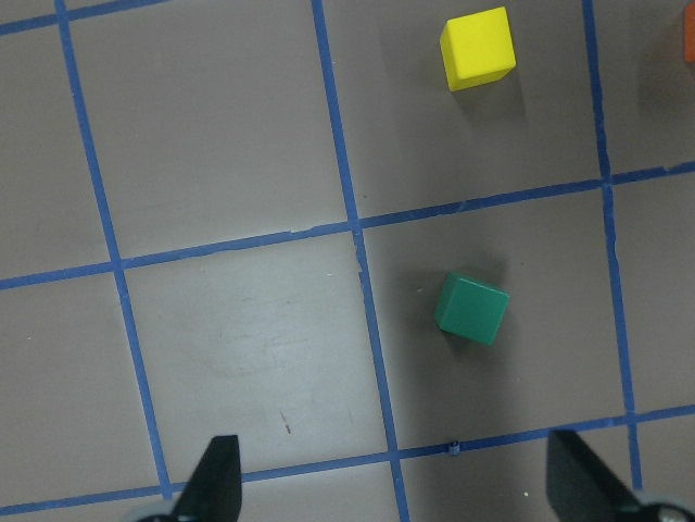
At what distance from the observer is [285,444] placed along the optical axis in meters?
0.518

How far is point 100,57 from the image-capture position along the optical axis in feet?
1.565

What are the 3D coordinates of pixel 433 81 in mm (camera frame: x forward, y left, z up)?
(471, -76, 168)

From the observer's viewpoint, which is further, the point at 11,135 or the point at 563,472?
the point at 11,135

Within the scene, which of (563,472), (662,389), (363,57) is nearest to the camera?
(563,472)

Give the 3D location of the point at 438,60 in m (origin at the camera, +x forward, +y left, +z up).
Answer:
(0.469, -0.080, 0.186)

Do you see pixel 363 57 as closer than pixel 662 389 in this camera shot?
Yes

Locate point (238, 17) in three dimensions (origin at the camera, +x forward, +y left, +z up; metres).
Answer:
(0.469, 0.107, 0.226)

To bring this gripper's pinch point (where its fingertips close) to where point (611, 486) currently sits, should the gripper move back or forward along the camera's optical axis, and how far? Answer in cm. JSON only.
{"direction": "back", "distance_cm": 4.8}

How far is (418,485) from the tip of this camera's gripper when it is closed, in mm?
403

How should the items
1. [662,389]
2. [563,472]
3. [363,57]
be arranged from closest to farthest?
1. [563,472]
2. [363,57]
3. [662,389]

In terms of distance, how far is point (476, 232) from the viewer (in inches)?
19.17

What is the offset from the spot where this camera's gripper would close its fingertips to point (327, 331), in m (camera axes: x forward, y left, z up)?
(0.343, 0.037, -0.013)

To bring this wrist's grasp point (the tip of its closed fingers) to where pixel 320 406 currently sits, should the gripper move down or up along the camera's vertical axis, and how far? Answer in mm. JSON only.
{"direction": "down", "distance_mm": 90}

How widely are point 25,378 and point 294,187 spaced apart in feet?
1.126

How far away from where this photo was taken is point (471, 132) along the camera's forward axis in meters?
0.476

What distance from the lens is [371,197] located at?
486 millimetres

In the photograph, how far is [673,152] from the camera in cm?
47.3

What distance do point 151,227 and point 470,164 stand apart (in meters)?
0.317

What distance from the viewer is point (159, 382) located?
0.514 metres

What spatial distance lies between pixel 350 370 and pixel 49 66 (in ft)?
1.359

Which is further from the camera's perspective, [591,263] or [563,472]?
[591,263]

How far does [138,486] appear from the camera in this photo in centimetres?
52.8

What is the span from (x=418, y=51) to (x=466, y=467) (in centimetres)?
41.3

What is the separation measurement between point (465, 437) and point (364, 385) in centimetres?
11.6

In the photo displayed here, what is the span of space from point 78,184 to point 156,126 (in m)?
0.097

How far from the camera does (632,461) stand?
1.675 ft
